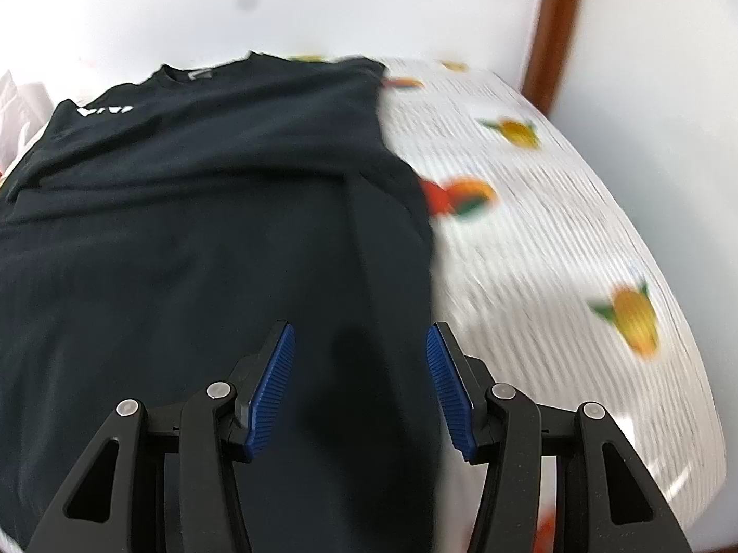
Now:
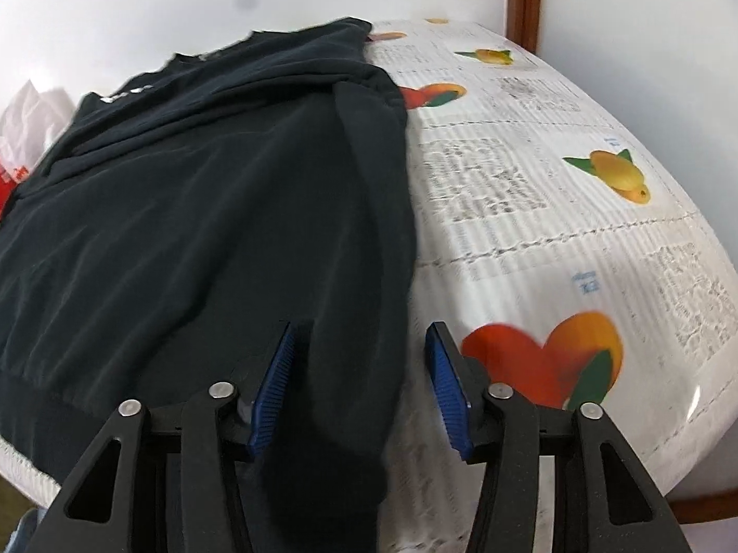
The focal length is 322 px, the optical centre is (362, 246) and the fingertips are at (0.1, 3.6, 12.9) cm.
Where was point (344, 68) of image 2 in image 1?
[359, 155]
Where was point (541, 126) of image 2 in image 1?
[568, 252]
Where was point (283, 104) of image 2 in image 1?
[285, 187]
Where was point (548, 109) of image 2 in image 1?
[576, 224]
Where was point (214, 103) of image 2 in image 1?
[202, 173]
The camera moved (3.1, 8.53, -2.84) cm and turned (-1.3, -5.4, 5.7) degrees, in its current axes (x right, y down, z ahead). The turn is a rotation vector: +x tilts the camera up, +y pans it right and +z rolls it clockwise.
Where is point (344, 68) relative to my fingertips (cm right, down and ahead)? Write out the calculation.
Same point in image 1: (359, 155)
Lens distortion: too large to triangulate
Depth ≈ 24.5 cm
Right of the camera ≈ -1.6 cm
Down from the camera ≈ -15.2 cm
Offset = (right, down, depth) − fingertips = (-1.6, -15.2, 24.5) − (0.1, 3.6, 12.9) = (-1.7, -18.8, 11.6) cm
Is that point where the fingertips would close? no
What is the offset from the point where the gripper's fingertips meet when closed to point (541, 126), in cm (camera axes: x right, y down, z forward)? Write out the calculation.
Same point in image 1: (568, 252)
Lens distortion: too large to triangulate
Depth ≈ 22.6 cm
Right of the camera ≈ 15.0 cm
Down from the camera ≈ -10.0 cm
Offset = (right, down, depth) − fingertips = (15.0, -10.0, 22.6) − (0.1, 3.6, 12.9) = (14.9, -13.6, 9.7) cm
Is that point where the fingertips would close? no
